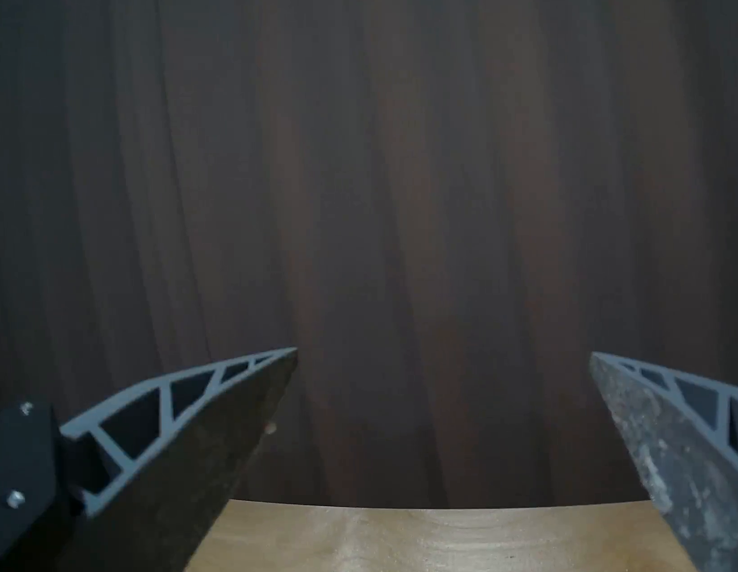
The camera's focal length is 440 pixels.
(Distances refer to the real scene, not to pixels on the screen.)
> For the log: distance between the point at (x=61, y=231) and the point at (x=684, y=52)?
Roughly 56.7 in in a straight line.
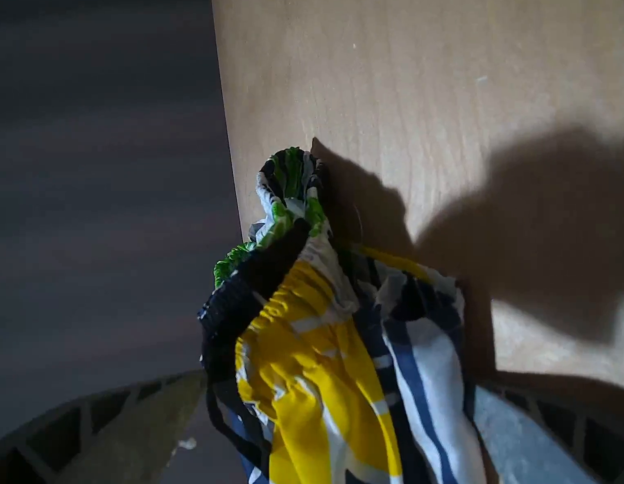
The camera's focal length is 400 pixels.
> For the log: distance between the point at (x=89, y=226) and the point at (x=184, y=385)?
Roughly 33.5 in in a straight line.
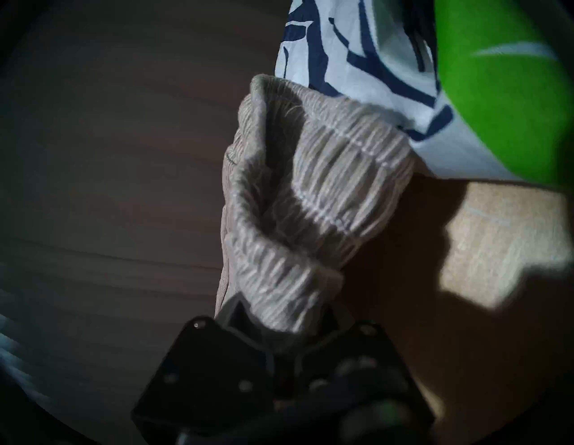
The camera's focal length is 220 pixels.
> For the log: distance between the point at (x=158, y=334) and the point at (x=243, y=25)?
Roughly 54.5 in in a straight line.
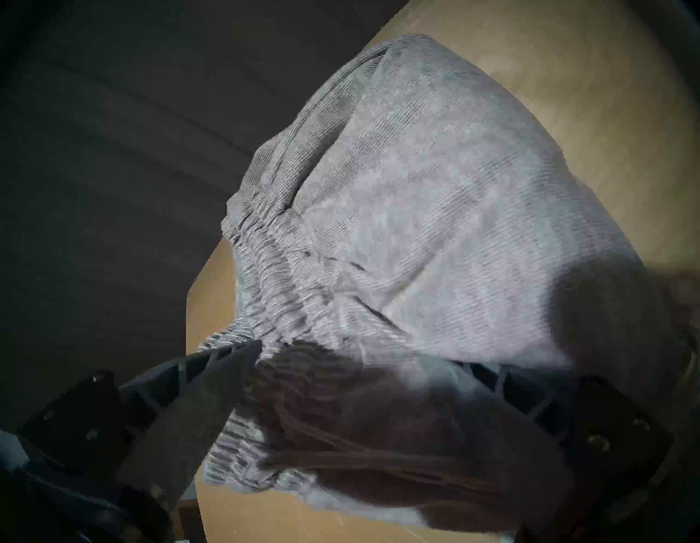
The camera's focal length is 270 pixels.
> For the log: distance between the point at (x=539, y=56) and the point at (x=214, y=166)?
Roughly 33.2 in in a straight line.
